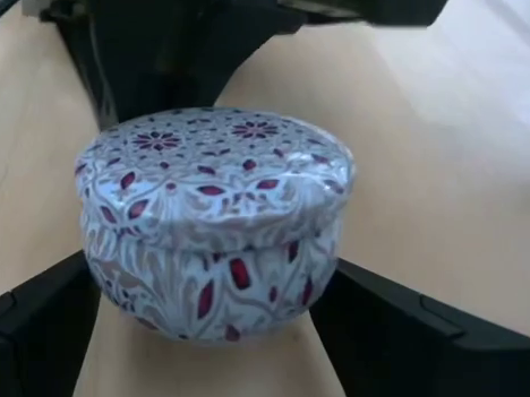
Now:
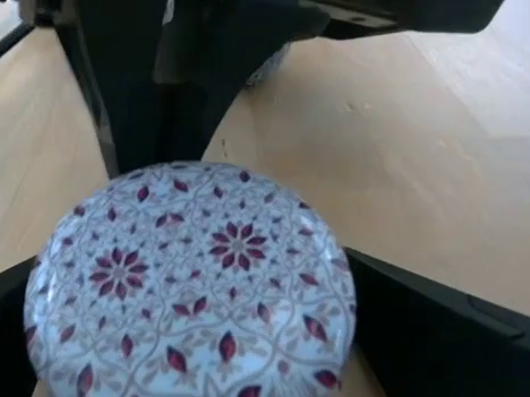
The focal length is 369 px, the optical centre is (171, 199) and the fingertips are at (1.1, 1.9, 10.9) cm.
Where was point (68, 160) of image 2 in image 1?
[51, 146]
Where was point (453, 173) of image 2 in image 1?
[395, 157]
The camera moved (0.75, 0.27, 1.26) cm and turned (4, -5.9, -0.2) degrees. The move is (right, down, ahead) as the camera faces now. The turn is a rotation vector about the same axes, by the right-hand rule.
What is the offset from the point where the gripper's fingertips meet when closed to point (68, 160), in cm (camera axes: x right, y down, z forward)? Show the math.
Same point in image 1: (51, 146)
Lens distortion: small
Corrected for the turn = (51, 146) rotated by (-4, 5.9, 0.2) degrees = (93, 173)
Parallax in x = 93 - 68 = 25 px
Pixels from centre = 93 - 171 = -78 px
Depth = (focal length · move right - pixels from centre · move ahead) / parallax = (369 · 0.75 - (-78) · 1.26) / 25 = (276.75 - (-98.28)) / 25 = 375.03 / 25 = 15.0 cm
Right of the camera = (x - centre x) · depth / focal length = (68 - 171) · 15.0 / 369 = -4.2 cm
Down from the camera = (y - centre y) · depth / focal length = (160 - 199) · 15.0 / 369 = -1.6 cm
From the fingertips = (right, down, depth) - fingertips = (-4.2, -1.6, 15.0) - (1.1, 1.9, 10.9) = (-5.3, -3.5, 4.1) cm
Would the fingertips close on that exact spot? no
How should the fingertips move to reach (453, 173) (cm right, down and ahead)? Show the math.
Same point in image 1: (395, 157)
Lens distortion: small
Corrected for the turn = (395, 157) rotated by (-4, 5.9, 0.2) degrees = (449, 182)
Parallax in y = 182 - 173 = 9 px, too small to triangulate
Estimated depth ≈ 13.3 cm
Right of the camera = (x - centre x) · depth / focal length = (453 - 171) · 13.3 / 369 = 10.2 cm
Down from the camera = (y - centre y) · depth / focal length = (173 - 199) · 13.3 / 369 = -0.9 cm
From the fingertips = (right, down, depth) - fingertips = (10.2, -0.9, 13.3) - (1.1, 1.9, 10.9) = (9.1, -2.8, 2.4) cm
Would the fingertips close on that exact spot? no
